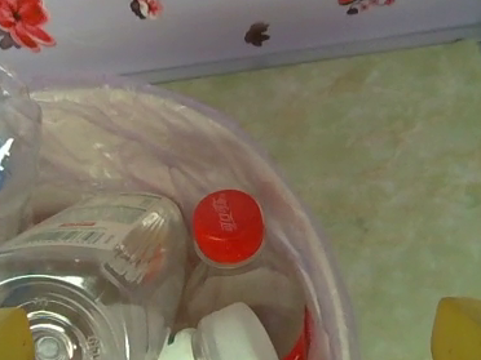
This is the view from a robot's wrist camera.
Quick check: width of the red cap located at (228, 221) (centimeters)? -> 3.0
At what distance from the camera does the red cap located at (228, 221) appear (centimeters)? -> 21.5
